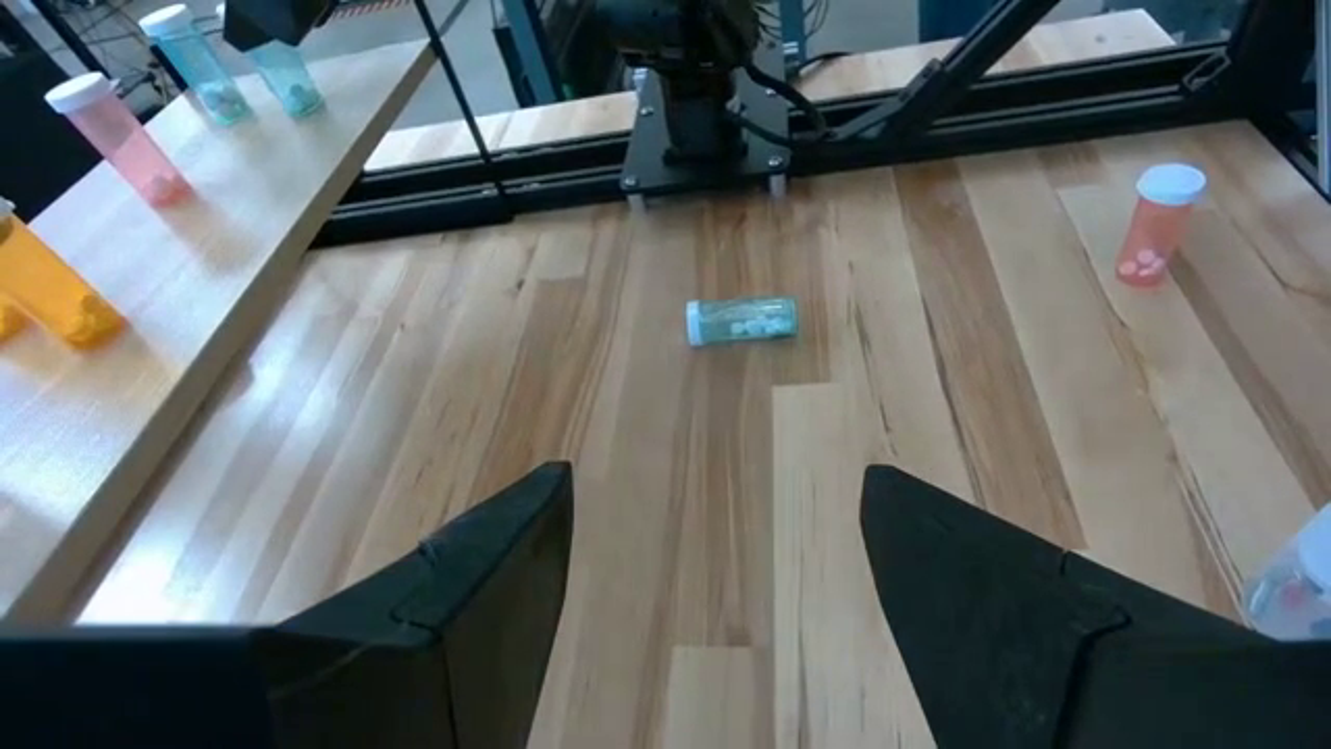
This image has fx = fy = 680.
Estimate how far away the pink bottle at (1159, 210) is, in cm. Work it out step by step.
Physical size ≈ 6.5 cm
Opposite edges: (1125, 282), (1181, 164)
Size in the image = sqrt((1181 - 1125)^2 + (282 - 164)^2) = 131 px
Depth = focal length * physical size / size in the image = 680 * 6.5 / 131 = 33.7 cm
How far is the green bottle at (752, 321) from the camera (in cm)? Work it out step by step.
Physical size ≈ 6.4 cm
Opposite edges: (687, 323), (797, 320)
Size in the image = sqrt((797 - 687)^2 + (323 - 320)^2) = 110 px
Depth = focal length * physical size / size in the image = 680 * 6.4 / 110 = 39.6 cm
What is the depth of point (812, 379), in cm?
37.5
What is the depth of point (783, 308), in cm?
39.2
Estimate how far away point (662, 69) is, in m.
0.46
